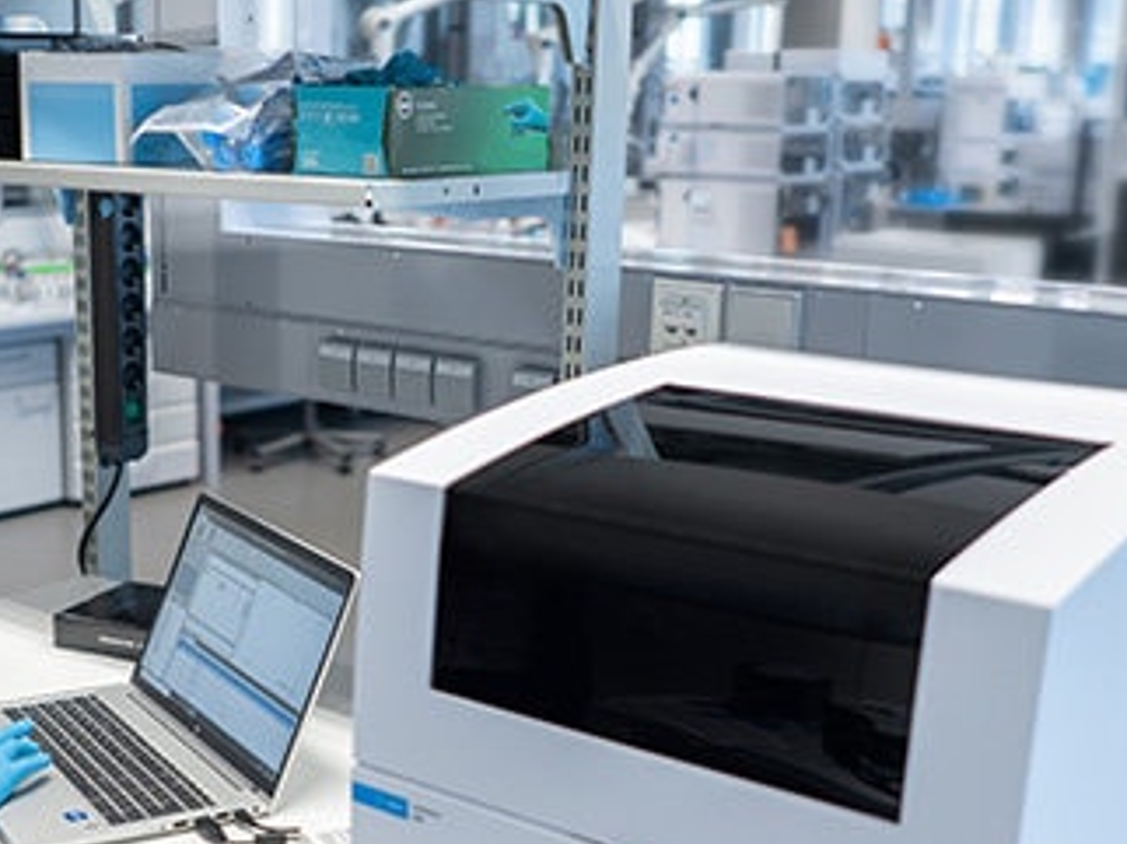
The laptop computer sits 2.6 m from the camera.
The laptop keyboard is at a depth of 2.5 m.
